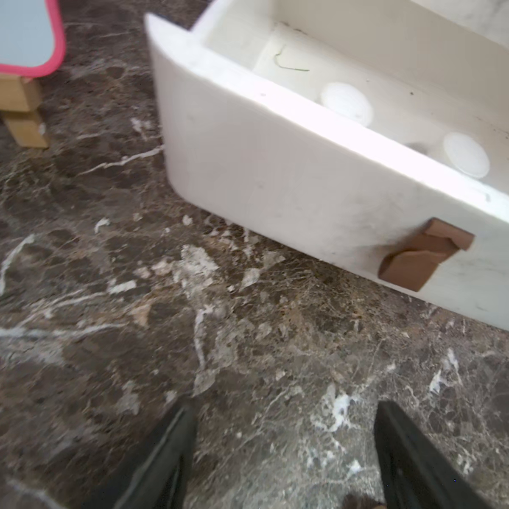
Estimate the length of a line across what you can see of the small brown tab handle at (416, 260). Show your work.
Real span: about 3.6 cm
Edge pixels: (391, 283), (456, 227)
Span in the image = sqrt((456 - 391)^2 + (283 - 227)^2) = 86 px
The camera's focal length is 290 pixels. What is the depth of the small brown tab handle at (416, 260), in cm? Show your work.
Depth = focal length * real span / span in the image = 290 * 3.6 / 86 = 12.1 cm
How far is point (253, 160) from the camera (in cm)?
11.9
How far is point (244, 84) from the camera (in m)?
0.098
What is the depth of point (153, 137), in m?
0.260
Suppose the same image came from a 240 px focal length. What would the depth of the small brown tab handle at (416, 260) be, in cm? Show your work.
Depth = focal length * real span / span in the image = 240 * 3.6 / 86 = 10.0 cm
